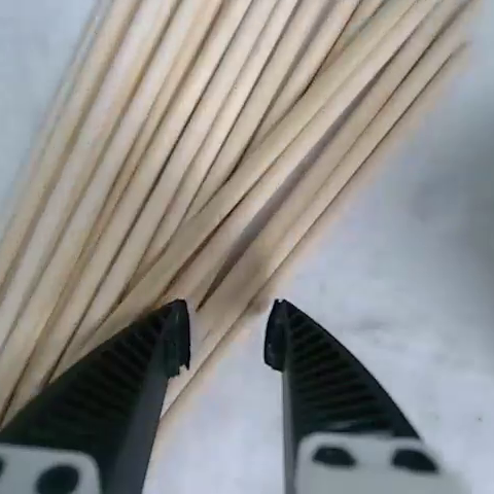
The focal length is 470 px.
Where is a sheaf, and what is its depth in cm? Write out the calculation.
Location: (191, 185)
Endpoints: (53, 105), (275, 284)
Apparent span = sqrt((275 - 53)^2 + (284 - 105)^2) = 285 px
True span ≈ 9.1 cm
Depth = focal length * true span / apparent span = 470 * 9.1 / 285 = 15.0 cm
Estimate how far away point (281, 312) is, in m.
0.126
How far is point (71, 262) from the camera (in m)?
0.153
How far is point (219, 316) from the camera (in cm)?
15.4
